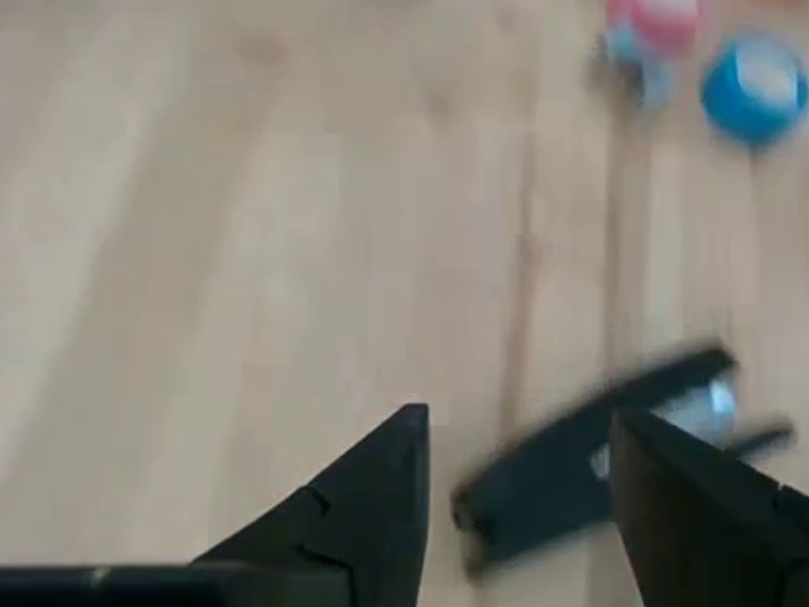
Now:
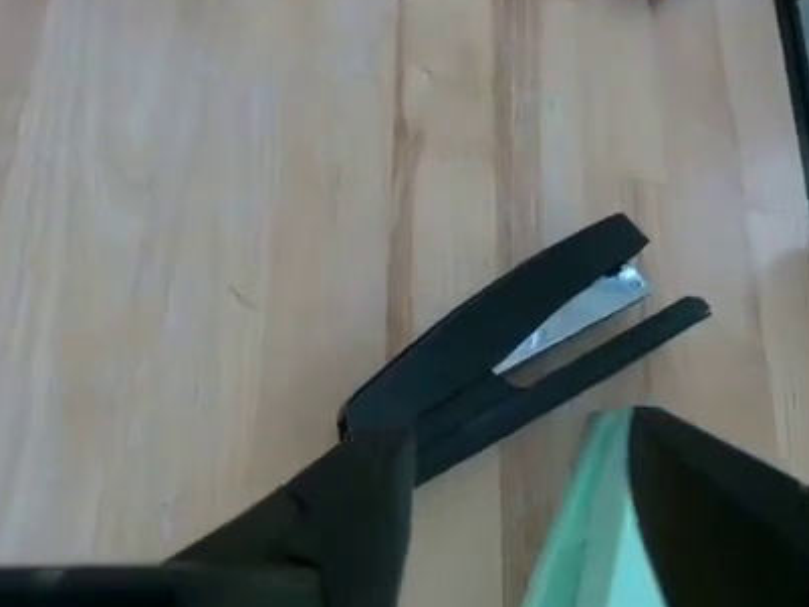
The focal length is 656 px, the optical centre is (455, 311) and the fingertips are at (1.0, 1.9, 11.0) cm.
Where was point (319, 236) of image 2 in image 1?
[449, 336]
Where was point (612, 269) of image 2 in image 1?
[705, 387]
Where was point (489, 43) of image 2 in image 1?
[604, 183]
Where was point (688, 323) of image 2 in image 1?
[776, 444]
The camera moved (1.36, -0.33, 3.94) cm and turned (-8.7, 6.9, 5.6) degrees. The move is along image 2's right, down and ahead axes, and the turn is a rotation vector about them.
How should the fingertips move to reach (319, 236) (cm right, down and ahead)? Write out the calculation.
In image 1: (449, 336)
Lens distortion: small
Without the rotation = (449, 336) rotated by (8.7, -6.9, -5.6) degrees = (367, 240)
Disparity in x = 367 - 319 = 48 px
Pixels from centre = 367 - 455 = -88 px
Depth = (focal length · move right - pixels from centre · move ahead) / disparity = (656 · 1.36 - (-88) · 3.94) / 48 = (892.16 - (-346.72)) / 48 = 1238.88 / 48 = 25.8 cm
Right of the camera = (x - centre x) · depth / focal length = (319 - 455) · 25.8 / 656 = -5.3 cm
Down from the camera = (y - centre y) · depth / focal length = (236 - 311) · 25.8 / 656 = -2.9 cm
From the fingertips = (right, down, depth) - fingertips = (-5.3, -2.9, 25.8) - (1.0, 1.9, 11.0) = (-6.3, -4.8, 14.8) cm
Between the fingers? no
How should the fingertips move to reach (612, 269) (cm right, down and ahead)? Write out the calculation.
In image 1: (705, 387)
Lens distortion: small
Without the rotation = (705, 387) rotated by (8.7, -6.9, -5.6) degrees = (619, 266)
Disparity in x = 619 - 612 = 7 px, too small to triangulate
Depth ≈ 26.1 cm
Right of the camera = (x - centre x) · depth / focal length = (612 - 455) · 26.1 / 656 = 6.2 cm
Down from the camera = (y - centre y) · depth / focal length = (269 - 311) · 26.1 / 656 = -1.7 cm
From the fingertips = (right, down, depth) - fingertips = (6.2, -1.7, 26.1) - (1.0, 1.9, 11.0) = (5.2, -3.6, 15.1) cm
Between the fingers? no
